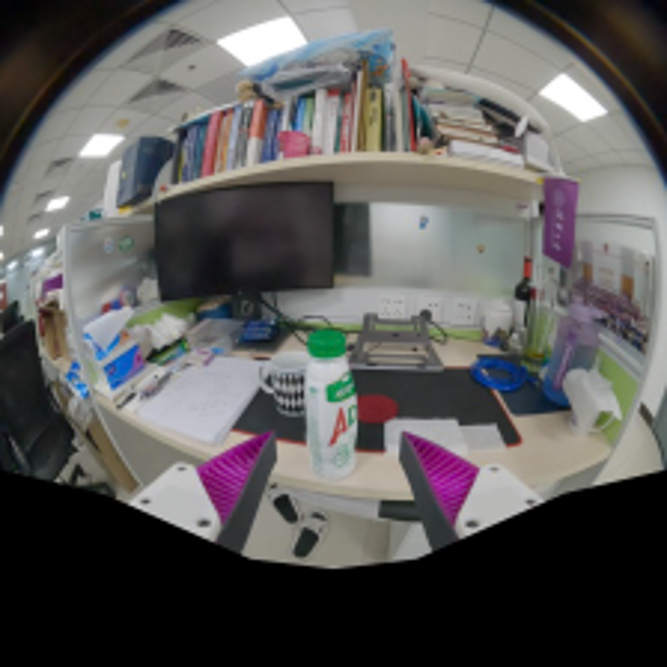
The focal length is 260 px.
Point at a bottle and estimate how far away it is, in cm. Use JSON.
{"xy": [329, 385], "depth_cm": 24.9}
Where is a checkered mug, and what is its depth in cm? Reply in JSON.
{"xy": [284, 376], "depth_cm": 41.2}
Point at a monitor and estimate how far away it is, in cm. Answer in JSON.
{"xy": [272, 236], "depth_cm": 70.0}
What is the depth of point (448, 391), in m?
0.481
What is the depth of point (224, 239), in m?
0.690
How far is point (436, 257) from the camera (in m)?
0.739
